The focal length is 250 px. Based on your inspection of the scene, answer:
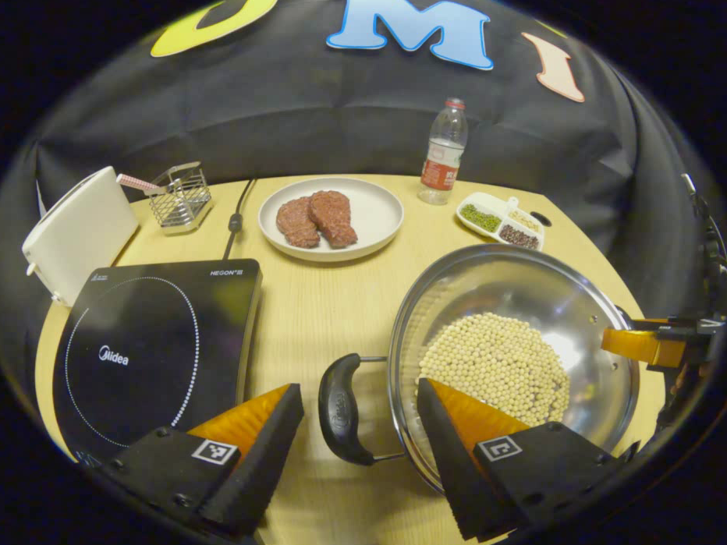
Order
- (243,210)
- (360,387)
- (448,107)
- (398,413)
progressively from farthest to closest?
(243,210)
(448,107)
(360,387)
(398,413)

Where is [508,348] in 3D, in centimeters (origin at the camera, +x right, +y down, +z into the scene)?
(15.1, 8.7, 21.4)

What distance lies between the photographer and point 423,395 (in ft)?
0.423

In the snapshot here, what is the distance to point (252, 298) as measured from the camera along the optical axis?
203mm

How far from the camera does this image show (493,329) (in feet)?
0.756

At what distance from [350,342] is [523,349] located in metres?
0.184

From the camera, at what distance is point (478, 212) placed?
1.312ft

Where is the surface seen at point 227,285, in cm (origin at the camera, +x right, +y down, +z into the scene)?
(-12.6, 1.3, 20.8)

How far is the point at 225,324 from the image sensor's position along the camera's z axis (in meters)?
0.177

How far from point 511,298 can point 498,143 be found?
46.7cm

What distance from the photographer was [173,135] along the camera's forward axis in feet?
1.119

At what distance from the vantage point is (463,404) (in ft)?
0.352

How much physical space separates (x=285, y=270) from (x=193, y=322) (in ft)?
0.469

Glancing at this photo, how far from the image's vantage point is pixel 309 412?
0.179m

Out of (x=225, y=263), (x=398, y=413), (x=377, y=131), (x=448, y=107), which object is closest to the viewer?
(x=398, y=413)

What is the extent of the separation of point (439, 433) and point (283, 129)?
22.04 inches

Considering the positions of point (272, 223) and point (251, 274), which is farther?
point (272, 223)

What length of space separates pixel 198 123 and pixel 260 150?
16.7cm

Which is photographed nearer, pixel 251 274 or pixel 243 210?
pixel 251 274

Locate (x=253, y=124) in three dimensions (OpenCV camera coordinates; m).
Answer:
(-0.218, -0.344, 0.385)

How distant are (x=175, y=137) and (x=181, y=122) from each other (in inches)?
1.76

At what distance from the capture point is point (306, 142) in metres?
0.444

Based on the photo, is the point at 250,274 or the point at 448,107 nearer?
the point at 250,274
